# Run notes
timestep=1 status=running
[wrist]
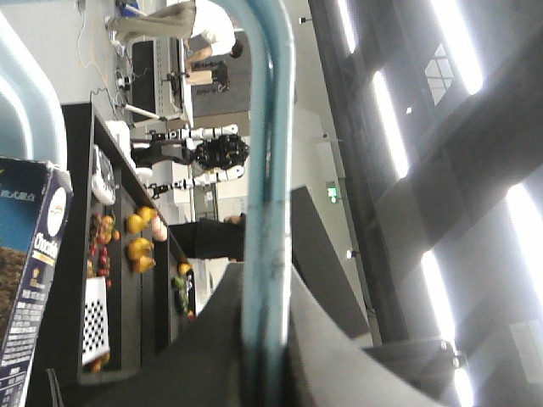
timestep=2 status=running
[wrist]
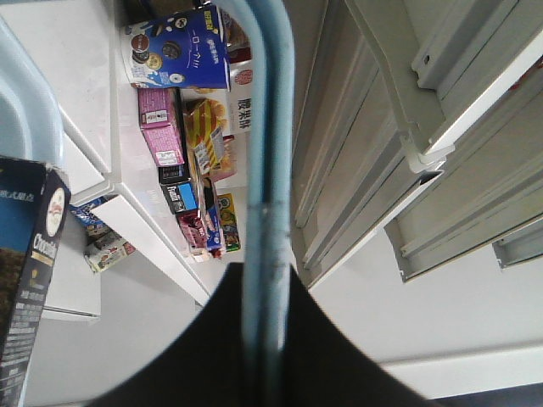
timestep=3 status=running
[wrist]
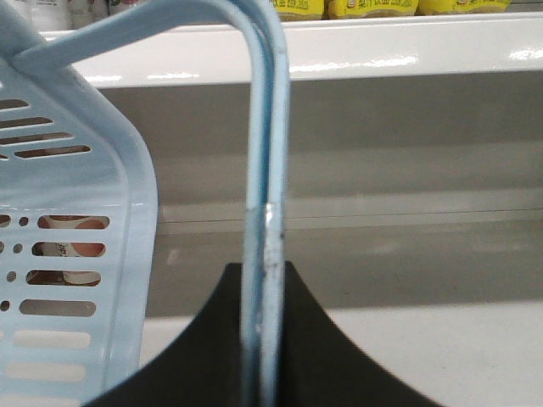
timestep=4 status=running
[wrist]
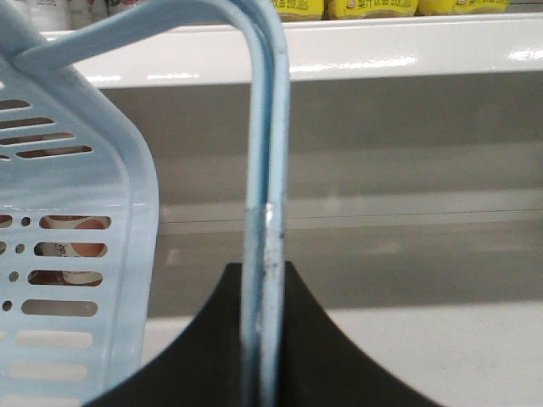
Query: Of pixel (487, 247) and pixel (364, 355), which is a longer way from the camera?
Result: pixel (487, 247)
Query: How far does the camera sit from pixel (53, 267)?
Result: approximately 24.4 centimeters
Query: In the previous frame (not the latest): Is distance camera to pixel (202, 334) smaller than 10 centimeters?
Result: yes
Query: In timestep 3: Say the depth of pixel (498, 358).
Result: approximately 40.0 centimeters
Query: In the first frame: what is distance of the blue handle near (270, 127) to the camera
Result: approximately 8.7 centimeters
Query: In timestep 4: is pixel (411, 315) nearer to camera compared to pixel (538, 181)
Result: yes
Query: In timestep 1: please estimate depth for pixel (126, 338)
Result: approximately 161.2 centimeters
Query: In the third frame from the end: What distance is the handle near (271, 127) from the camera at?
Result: approximately 8.6 centimeters
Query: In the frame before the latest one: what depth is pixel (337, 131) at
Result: approximately 52.9 centimeters
